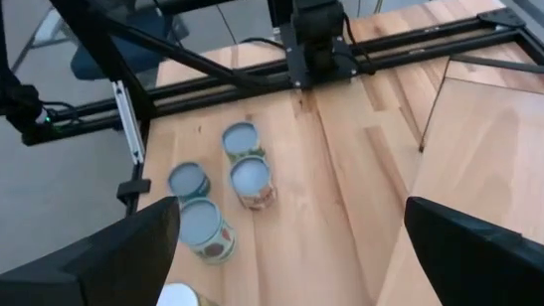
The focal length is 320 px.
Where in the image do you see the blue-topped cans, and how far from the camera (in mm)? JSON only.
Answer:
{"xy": [249, 177], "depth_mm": 472}

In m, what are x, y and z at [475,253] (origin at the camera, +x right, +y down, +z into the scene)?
(0.048, 0.024, 0.077)

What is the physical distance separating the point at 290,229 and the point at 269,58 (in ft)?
1.30

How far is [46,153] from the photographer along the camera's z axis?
6.184 feet

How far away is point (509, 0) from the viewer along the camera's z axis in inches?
78.64

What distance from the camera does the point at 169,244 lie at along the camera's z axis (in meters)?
0.10

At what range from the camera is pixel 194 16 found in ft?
6.77

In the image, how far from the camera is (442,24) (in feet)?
2.18

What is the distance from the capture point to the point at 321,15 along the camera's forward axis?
531 mm

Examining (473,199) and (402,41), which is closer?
(473,199)

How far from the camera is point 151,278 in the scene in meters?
0.09

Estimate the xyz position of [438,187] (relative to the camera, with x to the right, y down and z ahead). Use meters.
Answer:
(0.161, 0.033, 0.315)

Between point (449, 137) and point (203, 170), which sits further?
point (203, 170)

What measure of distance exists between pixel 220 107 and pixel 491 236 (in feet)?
1.98

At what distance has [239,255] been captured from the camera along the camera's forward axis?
46.1 centimetres

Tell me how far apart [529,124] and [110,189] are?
170.6cm

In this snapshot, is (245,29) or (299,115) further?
(245,29)

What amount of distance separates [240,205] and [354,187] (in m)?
0.18
